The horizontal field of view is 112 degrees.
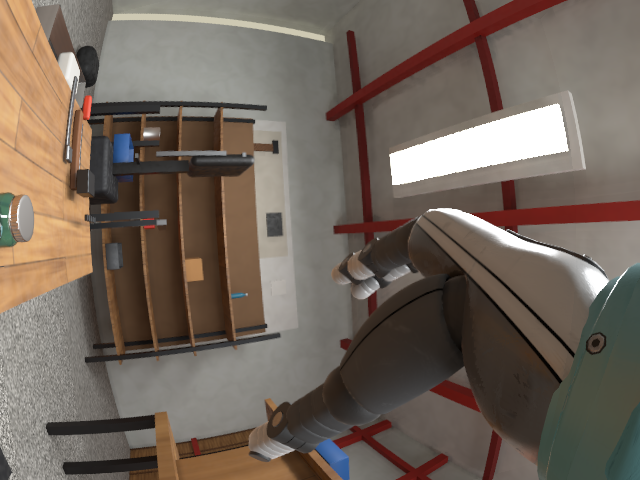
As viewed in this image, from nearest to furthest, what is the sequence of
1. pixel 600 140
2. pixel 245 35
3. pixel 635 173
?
pixel 635 173 < pixel 600 140 < pixel 245 35

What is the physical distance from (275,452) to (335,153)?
623.6 cm

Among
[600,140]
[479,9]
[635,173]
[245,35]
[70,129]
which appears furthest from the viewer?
[245,35]

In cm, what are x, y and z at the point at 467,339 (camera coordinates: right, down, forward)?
(3.5, 2.3, 6.9)

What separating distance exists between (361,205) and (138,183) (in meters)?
3.68

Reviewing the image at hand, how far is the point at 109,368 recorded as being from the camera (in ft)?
13.65

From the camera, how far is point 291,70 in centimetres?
567.3

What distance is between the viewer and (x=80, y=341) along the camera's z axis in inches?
120.87

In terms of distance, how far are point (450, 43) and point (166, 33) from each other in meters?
4.68

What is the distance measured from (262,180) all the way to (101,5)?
13.532 ft

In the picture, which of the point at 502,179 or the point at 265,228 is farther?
the point at 265,228

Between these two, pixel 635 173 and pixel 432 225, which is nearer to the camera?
pixel 432 225

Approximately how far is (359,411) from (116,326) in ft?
14.35

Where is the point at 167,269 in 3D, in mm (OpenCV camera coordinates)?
(-2108, 408, 4168)

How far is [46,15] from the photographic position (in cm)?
145.5

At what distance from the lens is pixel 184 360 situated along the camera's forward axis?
4755mm

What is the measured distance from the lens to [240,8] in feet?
16.62

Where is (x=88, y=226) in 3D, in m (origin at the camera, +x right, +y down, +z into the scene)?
(-1.088, -0.063, 1.267)

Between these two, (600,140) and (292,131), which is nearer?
(600,140)

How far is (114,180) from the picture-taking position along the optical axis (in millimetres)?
2718

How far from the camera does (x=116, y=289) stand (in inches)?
150.39

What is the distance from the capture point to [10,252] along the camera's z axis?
48.3cm

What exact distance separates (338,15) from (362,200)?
3965mm
